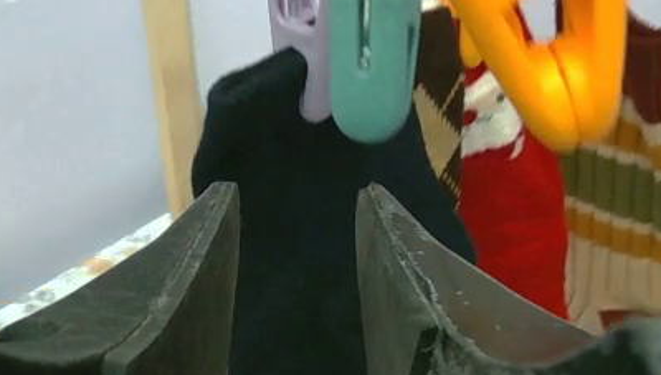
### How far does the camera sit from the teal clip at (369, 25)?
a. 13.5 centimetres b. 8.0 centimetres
a

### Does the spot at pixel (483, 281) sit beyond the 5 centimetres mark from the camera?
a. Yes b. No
a

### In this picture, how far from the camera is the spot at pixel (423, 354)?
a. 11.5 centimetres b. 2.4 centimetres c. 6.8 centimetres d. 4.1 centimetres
c

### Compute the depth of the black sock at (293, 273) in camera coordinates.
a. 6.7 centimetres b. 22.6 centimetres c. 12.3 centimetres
b

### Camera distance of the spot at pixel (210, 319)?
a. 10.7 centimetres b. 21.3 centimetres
a

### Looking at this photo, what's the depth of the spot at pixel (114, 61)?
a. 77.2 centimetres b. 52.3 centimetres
a

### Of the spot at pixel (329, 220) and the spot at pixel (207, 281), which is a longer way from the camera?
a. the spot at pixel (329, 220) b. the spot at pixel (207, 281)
a

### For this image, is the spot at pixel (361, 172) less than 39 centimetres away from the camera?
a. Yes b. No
a

